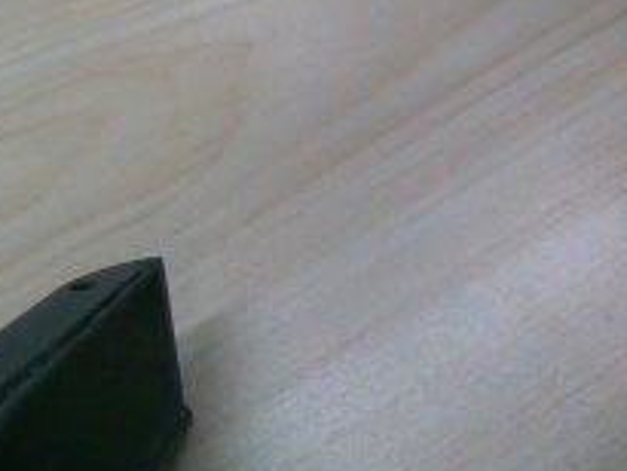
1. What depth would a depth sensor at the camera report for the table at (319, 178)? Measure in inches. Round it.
about 5in
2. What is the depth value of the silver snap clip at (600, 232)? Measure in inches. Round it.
not visible
